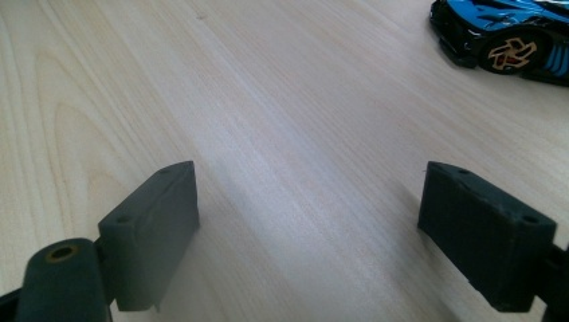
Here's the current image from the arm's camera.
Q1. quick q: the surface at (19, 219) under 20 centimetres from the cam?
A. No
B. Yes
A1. B. Yes

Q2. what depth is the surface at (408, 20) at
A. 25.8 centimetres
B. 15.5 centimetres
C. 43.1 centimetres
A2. B. 15.5 centimetres

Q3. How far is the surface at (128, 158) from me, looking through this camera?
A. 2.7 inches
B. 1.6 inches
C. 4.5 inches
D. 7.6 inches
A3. C. 4.5 inches

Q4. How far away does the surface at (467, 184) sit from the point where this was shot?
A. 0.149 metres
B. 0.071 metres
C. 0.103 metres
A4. B. 0.071 metres

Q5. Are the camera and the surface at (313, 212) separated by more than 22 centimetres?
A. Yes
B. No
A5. B. No

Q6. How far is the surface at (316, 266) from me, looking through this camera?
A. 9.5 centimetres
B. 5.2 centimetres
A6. A. 9.5 centimetres

